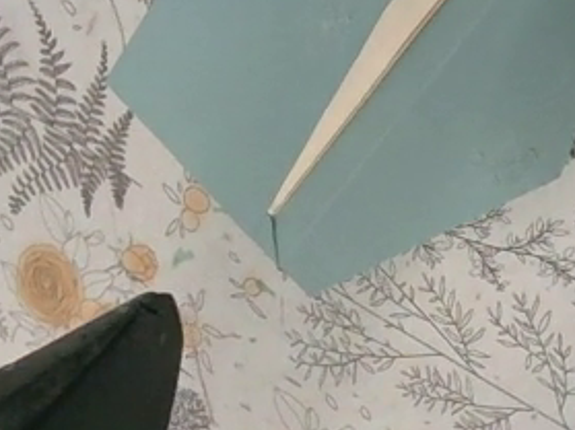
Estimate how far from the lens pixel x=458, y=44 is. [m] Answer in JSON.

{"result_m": 0.308}

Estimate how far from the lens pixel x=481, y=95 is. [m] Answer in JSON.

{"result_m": 0.308}

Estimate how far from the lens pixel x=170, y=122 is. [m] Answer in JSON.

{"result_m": 0.380}

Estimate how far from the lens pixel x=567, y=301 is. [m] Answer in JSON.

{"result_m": 0.307}

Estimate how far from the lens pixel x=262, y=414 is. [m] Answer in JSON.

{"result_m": 0.387}

